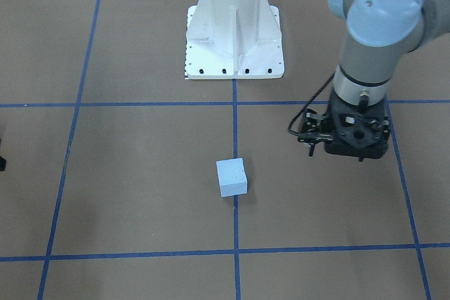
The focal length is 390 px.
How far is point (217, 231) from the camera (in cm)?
85.1
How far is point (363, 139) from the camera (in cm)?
52.7
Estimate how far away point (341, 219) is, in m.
0.88
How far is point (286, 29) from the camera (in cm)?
111.2
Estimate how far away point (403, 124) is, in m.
1.00
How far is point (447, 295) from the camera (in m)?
0.81
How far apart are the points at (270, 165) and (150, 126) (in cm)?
31.2
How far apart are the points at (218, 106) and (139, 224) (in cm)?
36.2
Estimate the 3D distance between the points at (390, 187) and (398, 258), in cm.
17.4
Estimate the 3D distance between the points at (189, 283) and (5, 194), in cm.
46.1
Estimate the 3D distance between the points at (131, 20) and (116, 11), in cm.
6.7
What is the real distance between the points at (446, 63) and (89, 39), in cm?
99.6
